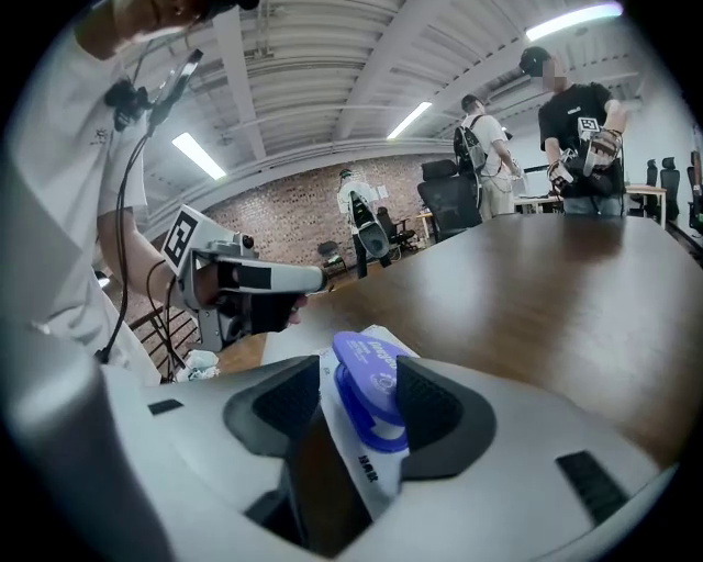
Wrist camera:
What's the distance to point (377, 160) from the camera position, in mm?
Depth: 3519mm.
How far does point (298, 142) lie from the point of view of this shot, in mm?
The camera is 2775mm from point (298, 142).
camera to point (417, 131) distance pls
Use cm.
Close to 312.0cm.
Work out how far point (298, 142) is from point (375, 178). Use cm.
I'd say 188.6cm.
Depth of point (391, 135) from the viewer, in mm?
Looks like 2517mm.
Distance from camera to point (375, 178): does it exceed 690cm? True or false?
false
